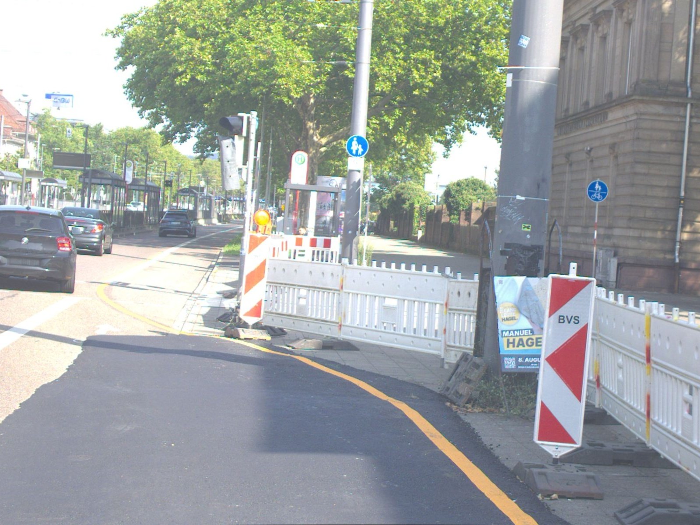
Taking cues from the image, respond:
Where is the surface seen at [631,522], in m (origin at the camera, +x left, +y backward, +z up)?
(-1.57, -8.35, -1.44)

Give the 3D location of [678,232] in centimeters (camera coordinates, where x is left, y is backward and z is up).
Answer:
(-904, -4127, 82)

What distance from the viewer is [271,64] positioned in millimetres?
53472

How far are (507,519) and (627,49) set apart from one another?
39.2 m

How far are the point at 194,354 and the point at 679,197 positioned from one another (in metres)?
27.5

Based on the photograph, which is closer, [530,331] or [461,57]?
[530,331]

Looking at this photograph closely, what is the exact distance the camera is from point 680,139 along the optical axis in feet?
135

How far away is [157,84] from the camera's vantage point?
5754 centimetres

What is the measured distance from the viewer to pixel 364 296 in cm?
1809

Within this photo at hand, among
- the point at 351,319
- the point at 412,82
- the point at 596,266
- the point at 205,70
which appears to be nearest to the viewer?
the point at 351,319

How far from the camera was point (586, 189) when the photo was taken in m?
49.5

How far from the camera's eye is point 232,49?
181 feet

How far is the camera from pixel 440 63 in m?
61.4

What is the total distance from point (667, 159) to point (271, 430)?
3238 cm

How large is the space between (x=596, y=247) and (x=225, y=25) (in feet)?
55.5

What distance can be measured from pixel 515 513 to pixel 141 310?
15271 millimetres

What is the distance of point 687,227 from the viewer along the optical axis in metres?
41.2

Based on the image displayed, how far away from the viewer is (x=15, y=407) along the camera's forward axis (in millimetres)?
11637

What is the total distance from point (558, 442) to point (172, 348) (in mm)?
8135

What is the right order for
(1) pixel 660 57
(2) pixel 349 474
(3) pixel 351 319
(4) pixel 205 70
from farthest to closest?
(4) pixel 205 70 → (1) pixel 660 57 → (3) pixel 351 319 → (2) pixel 349 474

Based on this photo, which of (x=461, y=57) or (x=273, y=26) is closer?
(x=273, y=26)

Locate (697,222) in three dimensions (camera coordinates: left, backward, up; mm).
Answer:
(-9550, -41232, 1083)
